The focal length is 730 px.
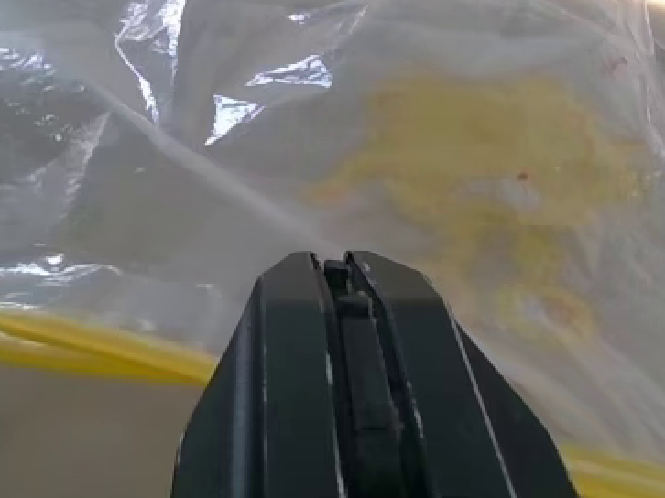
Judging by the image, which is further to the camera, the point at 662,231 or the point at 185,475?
the point at 662,231

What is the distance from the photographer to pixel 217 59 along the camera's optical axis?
0.16 meters

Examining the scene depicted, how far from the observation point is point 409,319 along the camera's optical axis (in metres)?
0.07

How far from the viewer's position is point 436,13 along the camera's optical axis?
171 millimetres

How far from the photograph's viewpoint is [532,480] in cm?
6.4

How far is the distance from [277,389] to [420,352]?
0.57 inches

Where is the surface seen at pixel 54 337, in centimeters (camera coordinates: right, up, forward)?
(-4.4, -1.4, 11.0)

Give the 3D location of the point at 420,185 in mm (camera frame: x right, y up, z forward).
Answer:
(18, 13, 151)

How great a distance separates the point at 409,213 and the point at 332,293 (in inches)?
2.64

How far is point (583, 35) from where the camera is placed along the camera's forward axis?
0.574 feet

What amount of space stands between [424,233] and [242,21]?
0.227 feet

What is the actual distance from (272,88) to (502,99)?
2.02 inches

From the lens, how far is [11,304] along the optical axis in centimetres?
11.8

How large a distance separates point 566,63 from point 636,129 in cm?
2.2

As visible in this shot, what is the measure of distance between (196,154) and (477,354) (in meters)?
0.09

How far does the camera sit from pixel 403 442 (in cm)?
6.5

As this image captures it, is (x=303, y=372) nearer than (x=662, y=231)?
Yes

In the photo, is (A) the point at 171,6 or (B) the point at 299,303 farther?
(A) the point at 171,6

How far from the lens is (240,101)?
0.504ft

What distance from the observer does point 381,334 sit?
0.242 ft

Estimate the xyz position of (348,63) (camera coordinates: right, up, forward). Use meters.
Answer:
(0.004, 0.042, 0.162)
